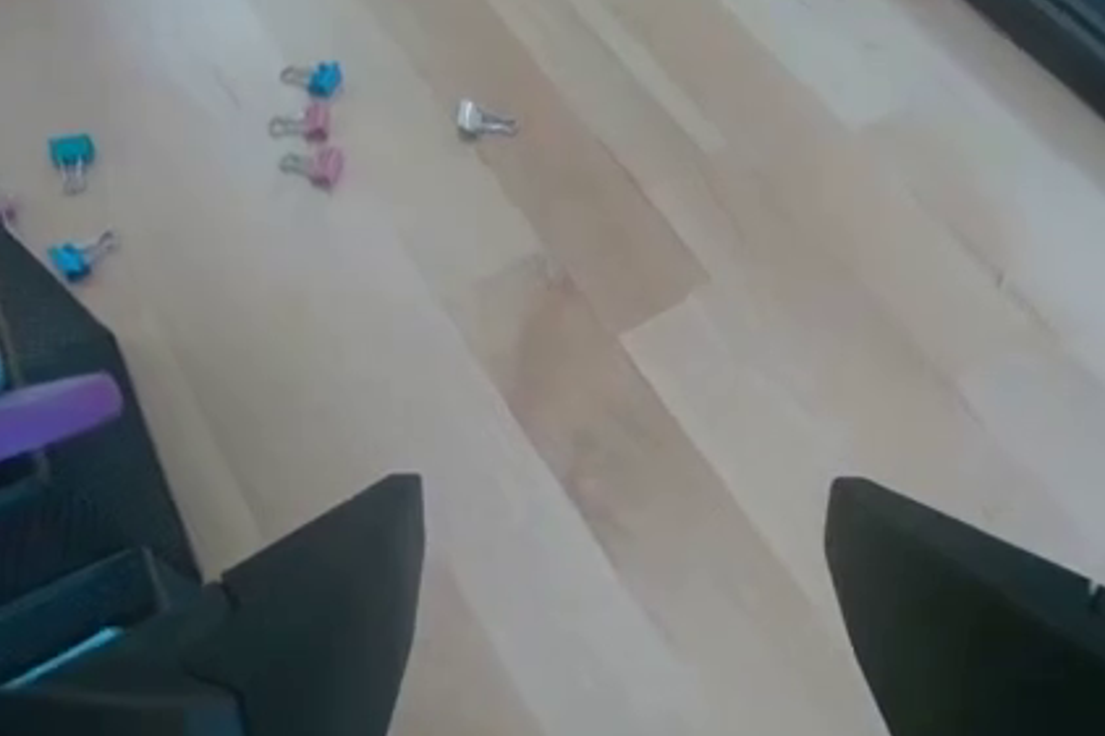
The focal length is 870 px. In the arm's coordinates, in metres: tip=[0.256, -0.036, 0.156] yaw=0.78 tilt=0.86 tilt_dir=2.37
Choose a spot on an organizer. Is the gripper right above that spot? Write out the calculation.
Organizer: pixel (100, 417)
Spot straight below the gripper: (614, 712)
Error right in the picture ≈ -0.100 m
Error up in the picture ≈ 0.037 m
Picture right, in the arm's axes = (cos(yaw), sin(yaw)) = (cos(0.78), sin(0.78)) = (0.711, 0.703)
Picture up, in the arm's axes = (-sin(yaw), cos(yaw)) = (-0.703, 0.711)
Move = error right × picture right + error up × picture up = -0.100 × (0.711, 0.703) + 0.037 × (-0.703, 0.711) = (-0.097, -0.044) m
New position = tip + move = (0.256, -0.036) + (-0.097, -0.044) = (0.159, -0.080) m
Distance to move = √((-0.097)² + (-0.044)²) = 0.107 m
Lined up (within 0.02 m)? 0.107 ≥ 0.02, so no
